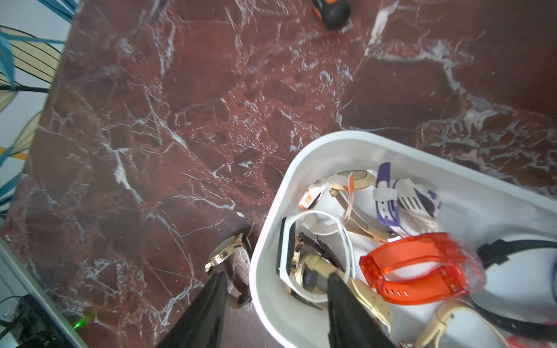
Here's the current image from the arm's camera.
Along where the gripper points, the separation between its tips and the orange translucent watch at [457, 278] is 3.7 centimeters.
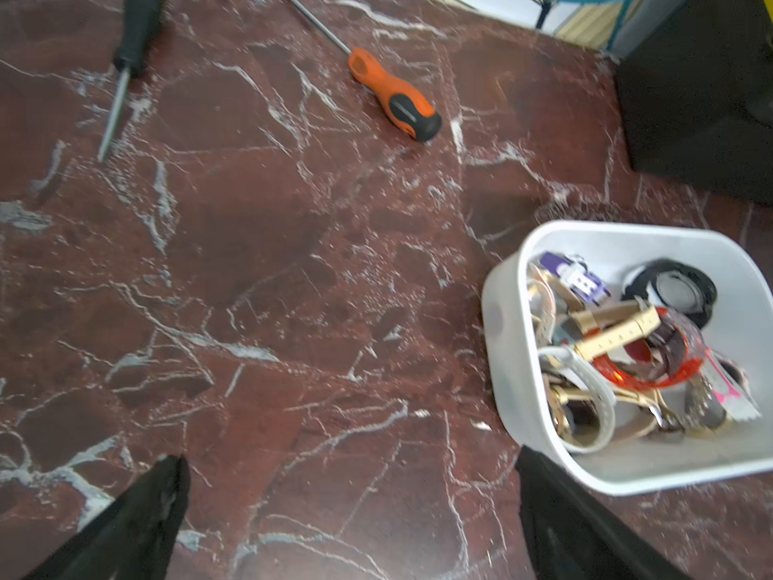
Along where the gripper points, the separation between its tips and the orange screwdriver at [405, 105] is 25.9 centimeters.
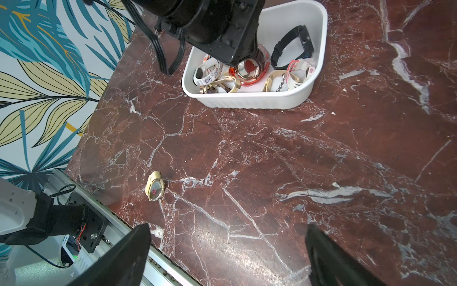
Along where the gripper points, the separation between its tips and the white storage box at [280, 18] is 28.6 centimeters.
